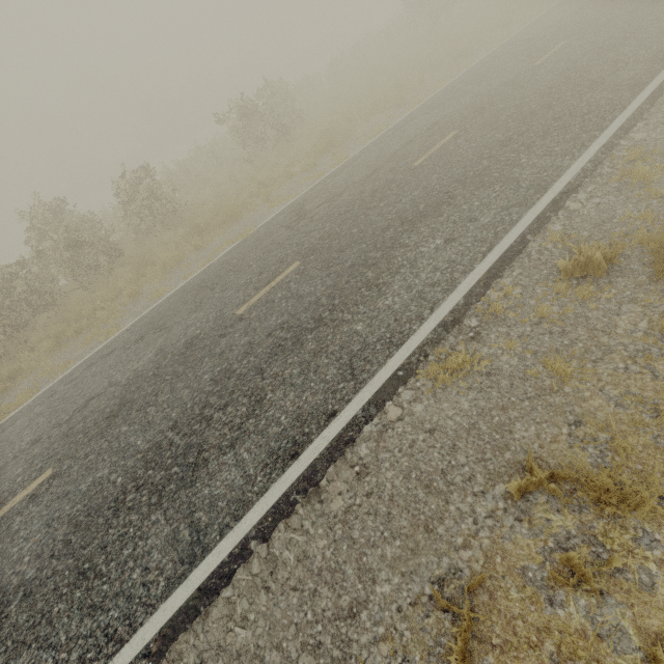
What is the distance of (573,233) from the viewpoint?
16.2 feet

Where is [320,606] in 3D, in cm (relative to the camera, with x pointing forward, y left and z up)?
(310, 11, -257)

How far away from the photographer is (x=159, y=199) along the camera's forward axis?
45.5ft

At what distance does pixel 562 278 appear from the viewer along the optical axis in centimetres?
450

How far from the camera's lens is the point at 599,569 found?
8.27 ft

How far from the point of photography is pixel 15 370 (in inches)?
387

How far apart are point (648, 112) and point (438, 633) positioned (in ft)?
30.8

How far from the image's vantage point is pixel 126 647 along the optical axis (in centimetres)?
336

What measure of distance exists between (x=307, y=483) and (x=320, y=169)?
11.5m

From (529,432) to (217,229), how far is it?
439 inches

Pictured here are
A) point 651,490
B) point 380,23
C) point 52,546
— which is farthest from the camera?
point 380,23

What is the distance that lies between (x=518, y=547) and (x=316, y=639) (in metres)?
1.94

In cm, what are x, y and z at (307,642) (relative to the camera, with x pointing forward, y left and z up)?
(296, 22, -277)

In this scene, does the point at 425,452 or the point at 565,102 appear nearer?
the point at 425,452

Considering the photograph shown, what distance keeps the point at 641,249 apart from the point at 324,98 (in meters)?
23.3

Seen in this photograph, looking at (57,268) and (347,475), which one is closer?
(347,475)

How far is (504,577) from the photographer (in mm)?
2748

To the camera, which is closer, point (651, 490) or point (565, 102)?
point (651, 490)

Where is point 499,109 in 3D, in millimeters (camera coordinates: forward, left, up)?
(8852, -4467, 5933)

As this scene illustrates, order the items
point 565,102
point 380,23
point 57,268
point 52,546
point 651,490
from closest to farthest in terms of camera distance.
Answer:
1. point 651,490
2. point 52,546
3. point 565,102
4. point 57,268
5. point 380,23

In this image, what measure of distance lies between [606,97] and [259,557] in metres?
10.8

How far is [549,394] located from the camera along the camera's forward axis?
361 cm

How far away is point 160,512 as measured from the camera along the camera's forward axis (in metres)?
4.27
